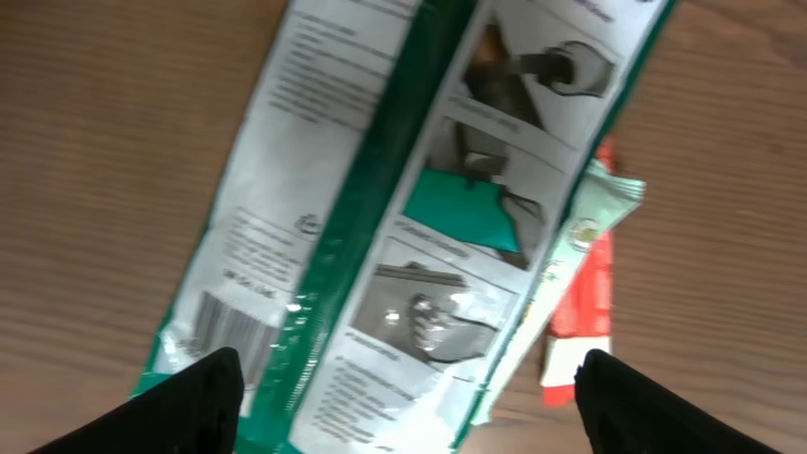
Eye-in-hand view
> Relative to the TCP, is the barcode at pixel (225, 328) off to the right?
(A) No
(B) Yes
A
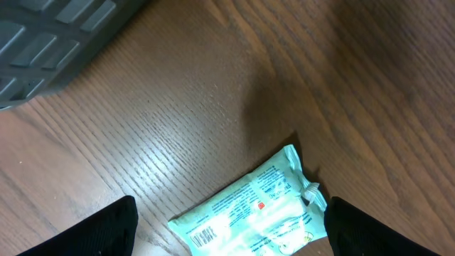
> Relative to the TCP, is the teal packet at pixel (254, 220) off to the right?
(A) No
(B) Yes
B
